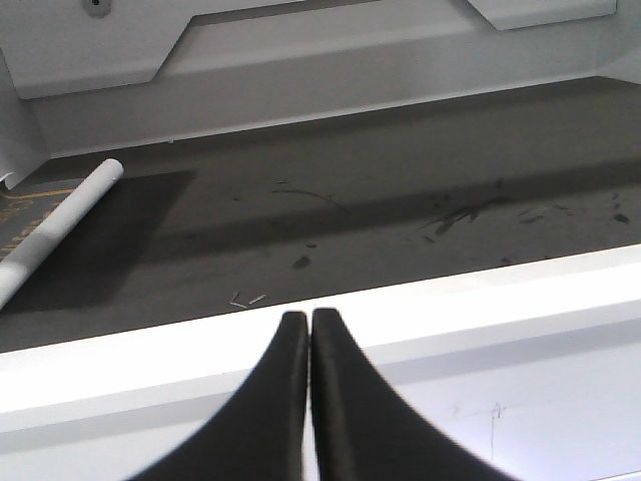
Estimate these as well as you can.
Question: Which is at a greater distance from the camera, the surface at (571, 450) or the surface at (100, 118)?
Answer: It's the surface at (100, 118).

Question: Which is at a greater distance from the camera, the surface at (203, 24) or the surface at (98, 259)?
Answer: It's the surface at (203, 24).

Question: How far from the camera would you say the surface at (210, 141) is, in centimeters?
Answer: Roughly 101.3 cm.

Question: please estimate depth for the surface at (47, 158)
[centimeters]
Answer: Depth: 103.8 cm.

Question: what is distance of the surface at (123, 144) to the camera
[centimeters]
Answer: Approximately 105.4 cm.

